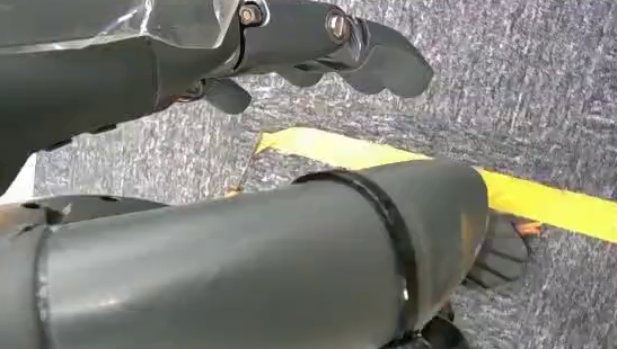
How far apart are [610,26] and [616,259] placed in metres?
0.260

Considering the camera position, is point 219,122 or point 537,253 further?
point 219,122

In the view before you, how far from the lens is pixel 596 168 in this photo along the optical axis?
55.8cm

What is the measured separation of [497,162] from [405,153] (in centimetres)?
12.4

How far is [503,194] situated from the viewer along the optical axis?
0.613 meters

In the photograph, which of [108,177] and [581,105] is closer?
[581,105]

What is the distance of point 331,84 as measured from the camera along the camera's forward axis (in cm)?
74.4

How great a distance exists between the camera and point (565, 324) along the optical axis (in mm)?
576

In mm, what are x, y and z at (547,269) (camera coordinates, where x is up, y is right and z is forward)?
(-116, 289, 586)

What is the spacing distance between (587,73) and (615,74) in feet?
0.091

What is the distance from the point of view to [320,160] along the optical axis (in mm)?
756

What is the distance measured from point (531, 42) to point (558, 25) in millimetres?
32

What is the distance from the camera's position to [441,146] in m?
0.656

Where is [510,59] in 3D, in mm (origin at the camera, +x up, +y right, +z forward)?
(140, 246, 607)

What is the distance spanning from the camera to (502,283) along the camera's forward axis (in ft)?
1.996

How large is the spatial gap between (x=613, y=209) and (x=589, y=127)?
0.097 meters

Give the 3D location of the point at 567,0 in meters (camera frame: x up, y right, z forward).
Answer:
(0.198, 0.296, 0.572)

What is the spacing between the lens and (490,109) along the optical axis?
0.621 meters

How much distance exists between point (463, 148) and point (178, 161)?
527 mm

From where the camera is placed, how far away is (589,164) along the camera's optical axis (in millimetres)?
561
